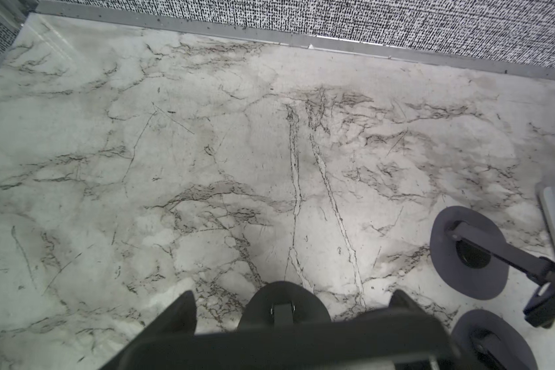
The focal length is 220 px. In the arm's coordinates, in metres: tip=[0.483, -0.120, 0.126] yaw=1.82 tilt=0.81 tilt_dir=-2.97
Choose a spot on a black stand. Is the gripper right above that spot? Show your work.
Black stand: at (263, 303)
Where the gripper would land: (289, 305)
Offset right in the image ≈ -0.013 m
Offset up in the image ≈ -0.016 m
Image right, in the arm's axes = (cos(yaw), sin(yaw)) = (cos(1.82), sin(1.82)) = (-0.247, 0.969)
Image up, in the arm's axes = (-sin(yaw), cos(yaw)) = (-0.969, -0.247)
Move = offset right × image right + offset up × image up = -0.013 × (-0.247, 0.969) + (-0.016) × (-0.969, -0.247) = (0.019, -0.009) m
Target = tip + move = (0.483, -0.120) + (0.019, -0.009) = (0.502, -0.129) m
Distance to move = √(0.019² + (-0.009)²) = 0.021 m
Lined up (within 0.02 m)? 0.021 ≥ 0.02, so no
